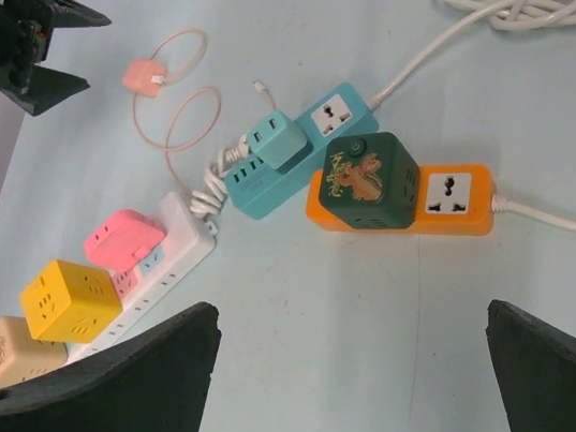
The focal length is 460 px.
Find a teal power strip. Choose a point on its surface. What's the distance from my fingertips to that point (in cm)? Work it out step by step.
Where the fingertips would meet: at (351, 312), depth ~ 14.9 cm
Teal power strip: at (263, 184), depth ~ 44.4 cm
Ahead = object depth - fingertip depth = 44.4 - 14.9 = 29.5 cm
Right of the fingertips ~ -8.6 cm
Down from the fingertips ~ -8.8 cm
Distance = sqrt(ahead**2 + right**2 + down**2) = sqrt(29.5**2 + (-8.6)**2 + (-8.8)**2) = 32.0 cm
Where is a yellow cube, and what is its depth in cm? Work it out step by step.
Location: (70, 300)
Edges: (67, 341), (74, 263)
Size in pixels = sqrt((74 - 67)**2 + (341 - 263)**2) = 78 px
True size ~ 7.8 cm
Distance = focal length * true size / size in pixels = 460 * 7.8 / 78 = 46.0 cm
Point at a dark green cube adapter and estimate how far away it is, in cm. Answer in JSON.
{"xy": [370, 181], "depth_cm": 32.1}
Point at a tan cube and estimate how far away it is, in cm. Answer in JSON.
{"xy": [13, 358], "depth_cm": 44.1}
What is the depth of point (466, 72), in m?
0.420
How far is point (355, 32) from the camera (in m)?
0.488
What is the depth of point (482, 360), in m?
0.348
